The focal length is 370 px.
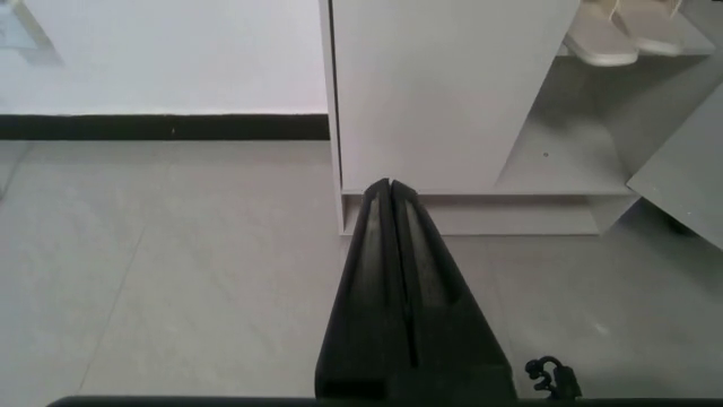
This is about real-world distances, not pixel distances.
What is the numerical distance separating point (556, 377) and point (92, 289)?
25.28 inches

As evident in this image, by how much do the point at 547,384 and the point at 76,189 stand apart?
0.776 metres

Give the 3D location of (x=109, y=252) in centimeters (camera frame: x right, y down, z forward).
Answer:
(-37.8, 6.7, 55.9)

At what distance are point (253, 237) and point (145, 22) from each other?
13.76 inches

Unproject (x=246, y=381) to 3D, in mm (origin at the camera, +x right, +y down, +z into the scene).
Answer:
(-138, 218, 460)

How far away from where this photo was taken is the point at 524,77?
1.139ft

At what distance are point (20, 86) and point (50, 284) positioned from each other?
33.9 centimetres

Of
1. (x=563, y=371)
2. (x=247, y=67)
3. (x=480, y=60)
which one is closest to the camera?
(x=480, y=60)

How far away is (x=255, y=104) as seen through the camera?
634 mm

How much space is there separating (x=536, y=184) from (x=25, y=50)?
2.542 feet

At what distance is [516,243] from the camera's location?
573mm

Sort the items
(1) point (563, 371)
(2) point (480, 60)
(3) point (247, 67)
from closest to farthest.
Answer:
(2) point (480, 60), (1) point (563, 371), (3) point (247, 67)

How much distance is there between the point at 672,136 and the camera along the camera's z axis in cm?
40.5

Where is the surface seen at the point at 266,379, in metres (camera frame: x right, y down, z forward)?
(-0.114, 0.215, 0.461)

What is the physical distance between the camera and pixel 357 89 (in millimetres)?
357

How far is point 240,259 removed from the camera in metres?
0.554

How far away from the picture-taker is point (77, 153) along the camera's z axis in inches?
26.33

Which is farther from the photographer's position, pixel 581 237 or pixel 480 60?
pixel 581 237

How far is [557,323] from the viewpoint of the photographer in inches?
19.68

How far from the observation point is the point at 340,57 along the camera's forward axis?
32.8 cm

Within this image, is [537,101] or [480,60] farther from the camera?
[537,101]

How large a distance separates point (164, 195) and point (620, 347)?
723 millimetres

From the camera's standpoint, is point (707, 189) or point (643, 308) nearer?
point (707, 189)
